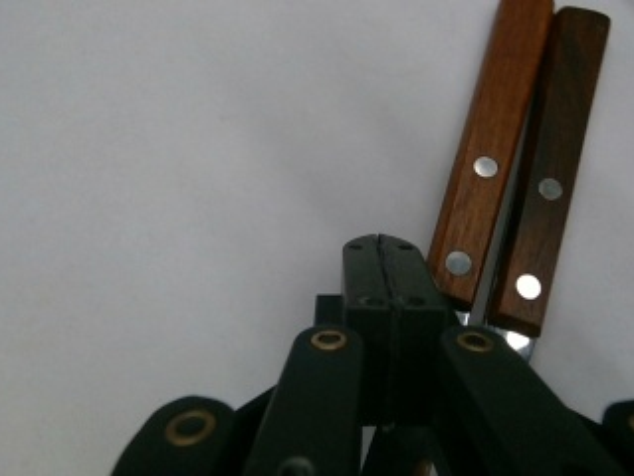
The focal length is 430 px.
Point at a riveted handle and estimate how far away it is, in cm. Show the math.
Pixel: (462, 238)
Edges: (461, 141), (513, 155)
Apparent size = sqrt((513 - 461)^2 + (155 - 141)^2) = 54 px
Actual size ≈ 1.4 cm
Distance from the camera = focal length * actual size / apparent size = 430 * 1.4 / 54 = 11.1 cm
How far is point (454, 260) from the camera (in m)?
0.103
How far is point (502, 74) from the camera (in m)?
0.118
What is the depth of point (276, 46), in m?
0.131
